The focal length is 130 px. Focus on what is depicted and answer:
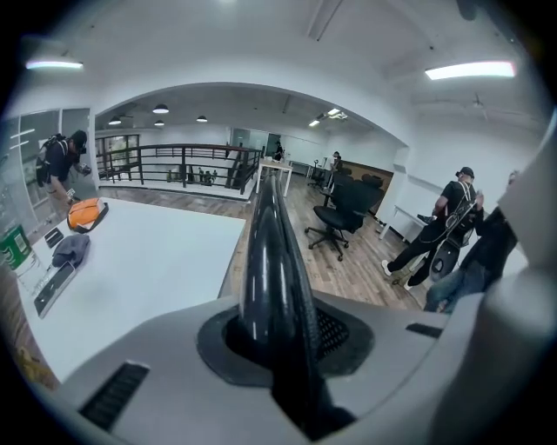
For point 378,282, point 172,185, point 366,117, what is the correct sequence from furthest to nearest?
point 172,185 > point 366,117 > point 378,282

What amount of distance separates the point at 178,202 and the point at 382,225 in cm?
488.1

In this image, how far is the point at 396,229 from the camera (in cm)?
280.0

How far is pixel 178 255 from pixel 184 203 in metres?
2.392

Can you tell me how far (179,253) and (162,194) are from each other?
3099 millimetres

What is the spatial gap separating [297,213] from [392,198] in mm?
2781

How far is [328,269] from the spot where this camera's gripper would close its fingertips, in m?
1.514

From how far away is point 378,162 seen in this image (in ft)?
11.315

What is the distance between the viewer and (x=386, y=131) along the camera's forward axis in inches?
83.46

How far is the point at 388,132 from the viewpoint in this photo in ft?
6.901

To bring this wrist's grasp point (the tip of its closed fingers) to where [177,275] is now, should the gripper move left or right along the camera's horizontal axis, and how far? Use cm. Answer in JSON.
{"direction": "left", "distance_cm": 24.7}

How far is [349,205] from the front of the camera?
1811 mm

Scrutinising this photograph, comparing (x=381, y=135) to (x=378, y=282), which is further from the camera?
(x=381, y=135)

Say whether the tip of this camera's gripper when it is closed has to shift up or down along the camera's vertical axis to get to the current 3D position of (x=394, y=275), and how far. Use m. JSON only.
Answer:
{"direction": "down", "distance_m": 0.713}

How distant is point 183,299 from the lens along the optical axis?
0.208 meters

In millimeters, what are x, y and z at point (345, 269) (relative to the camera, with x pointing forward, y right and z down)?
(1468, 795, 571)

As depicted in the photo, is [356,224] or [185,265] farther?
[356,224]

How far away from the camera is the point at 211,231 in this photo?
1.368ft

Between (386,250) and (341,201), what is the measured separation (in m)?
1.327

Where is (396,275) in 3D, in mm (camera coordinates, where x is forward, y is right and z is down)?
(1481, 1705, 774)

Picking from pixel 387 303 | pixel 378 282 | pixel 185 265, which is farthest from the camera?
pixel 378 282

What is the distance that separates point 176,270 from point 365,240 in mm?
2723

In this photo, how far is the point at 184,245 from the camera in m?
0.334

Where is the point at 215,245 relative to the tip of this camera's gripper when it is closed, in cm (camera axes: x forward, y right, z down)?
(25.4, -19.9, 1.3)

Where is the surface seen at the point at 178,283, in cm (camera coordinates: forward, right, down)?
(23.3, -22.2, 13.3)

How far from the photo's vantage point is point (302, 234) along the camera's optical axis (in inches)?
78.77

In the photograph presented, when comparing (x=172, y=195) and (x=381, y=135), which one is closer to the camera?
(x=172, y=195)
